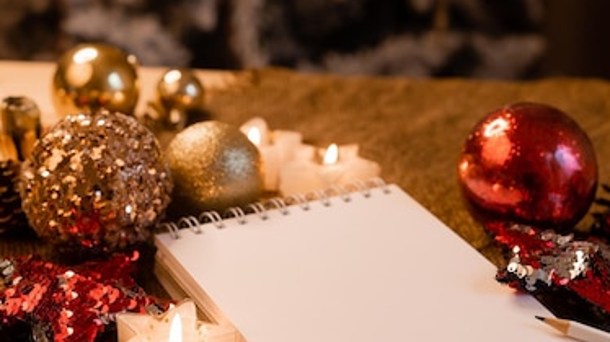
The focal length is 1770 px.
The silver glitter bauble at x=95, y=183 is how far from the camera?
90 centimetres
depth from camera for the point at x=230, y=106
110 centimetres
Looking at this photo, what's the depth of the red bauble at x=529, y=166?
93 centimetres
farther from camera: the point at x=237, y=15 or the point at x=296, y=214?
the point at x=237, y=15
Looking at this photo, what's the depth of the spiral notebook at x=384, y=334?
83 centimetres
Checking: how far is the red bauble at x=529, y=166 from the spiral notebook at x=384, y=334?
14 centimetres
